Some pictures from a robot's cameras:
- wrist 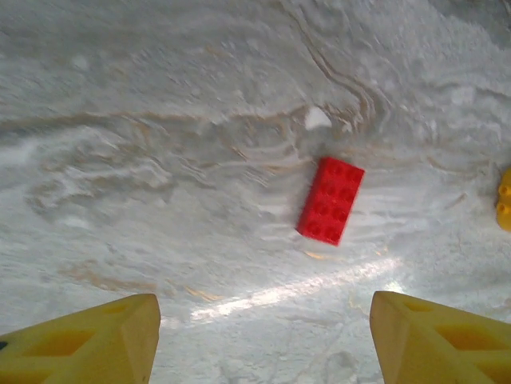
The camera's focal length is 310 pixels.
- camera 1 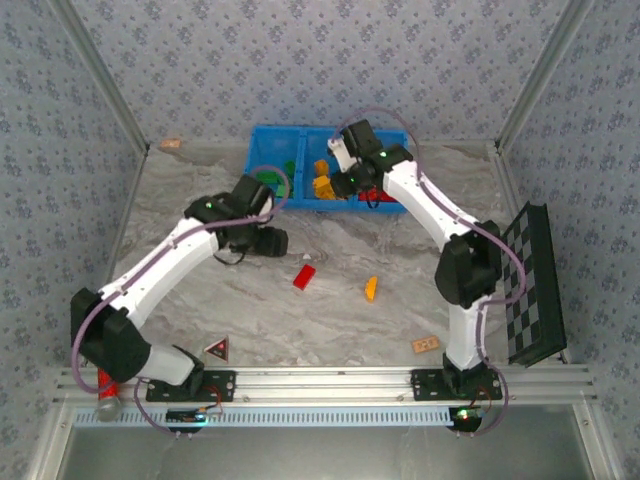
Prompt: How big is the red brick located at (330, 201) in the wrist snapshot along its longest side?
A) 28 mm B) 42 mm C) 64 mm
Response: C

